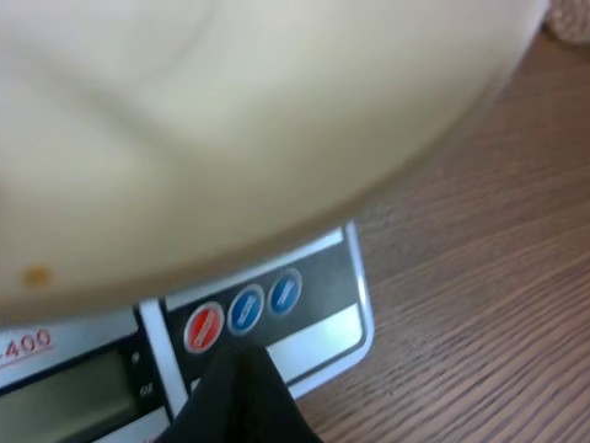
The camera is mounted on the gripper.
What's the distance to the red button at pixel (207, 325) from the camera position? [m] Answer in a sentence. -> Measured from the camera, the red button at pixel (207, 325) is 0.119 m away.
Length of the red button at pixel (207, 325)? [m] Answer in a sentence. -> Tip to tip, the red button at pixel (207, 325) measures about 0.016 m.
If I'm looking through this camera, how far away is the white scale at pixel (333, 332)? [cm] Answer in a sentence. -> In this image, the depth of the white scale at pixel (333, 332) is roughly 13.9 cm.
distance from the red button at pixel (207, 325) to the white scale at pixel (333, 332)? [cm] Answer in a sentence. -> The distance separating the red button at pixel (207, 325) and the white scale at pixel (333, 332) is roughly 4.7 cm.
